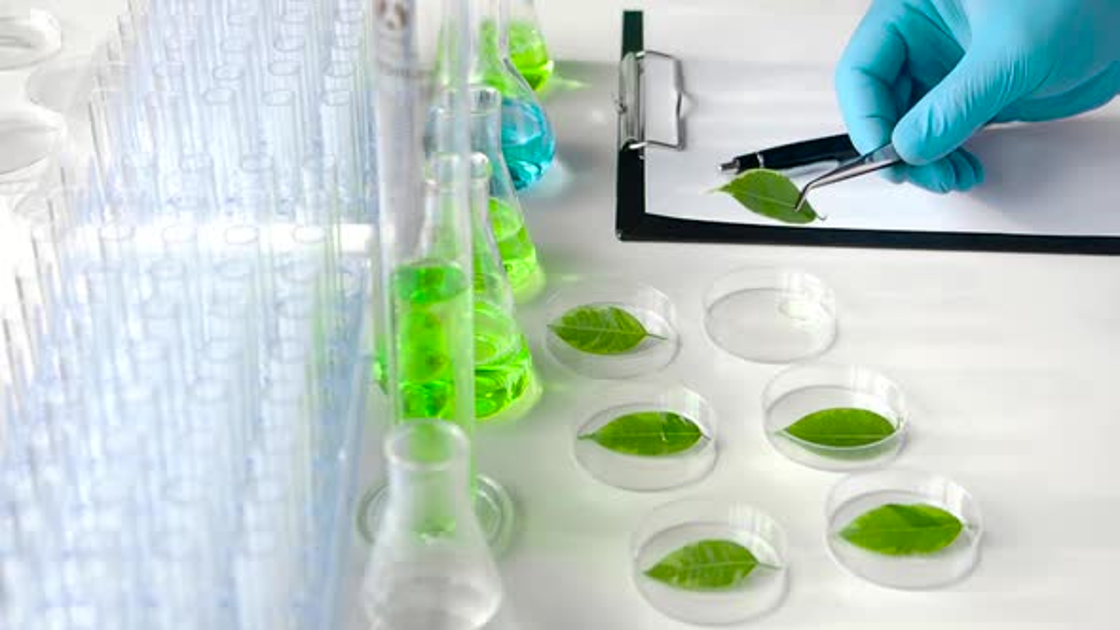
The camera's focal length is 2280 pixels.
Determine whether the petri dish at (904, 496) is narrower than 100 mm.
Answer:
Yep
What does the metal tweezers measure across? Give it in millimetres. Just the number.
Answer:
9
Looking at this photo, is the conical flask with green liquid at (496, 319) or the clipboard metal clip farther from where the picture was taken?
Answer:
clipboard metal clip
Find the depth of the petri dish at (904, 496). Give it in millimetres. Just the number.
Answer:
1055
